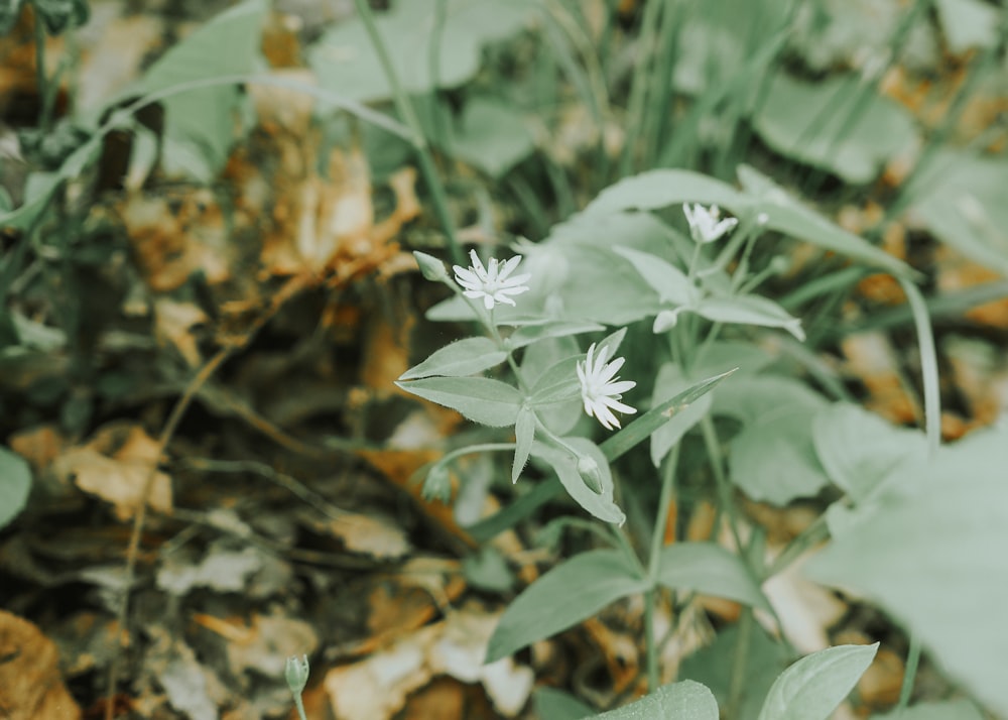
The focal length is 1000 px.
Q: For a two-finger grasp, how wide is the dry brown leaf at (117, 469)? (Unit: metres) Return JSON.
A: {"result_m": 0.019}
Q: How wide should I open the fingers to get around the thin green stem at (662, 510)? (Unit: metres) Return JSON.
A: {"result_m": 0.002}
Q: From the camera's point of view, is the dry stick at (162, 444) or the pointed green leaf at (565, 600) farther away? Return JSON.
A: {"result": "dry stick"}
